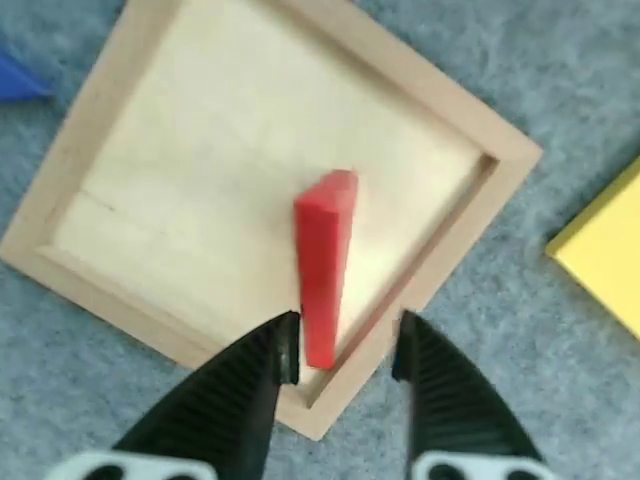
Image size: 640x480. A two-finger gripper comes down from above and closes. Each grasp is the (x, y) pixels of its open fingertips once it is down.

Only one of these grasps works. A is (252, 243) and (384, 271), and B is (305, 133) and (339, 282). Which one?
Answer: A

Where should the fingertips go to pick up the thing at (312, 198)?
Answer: [[258, 251], [378, 267]]

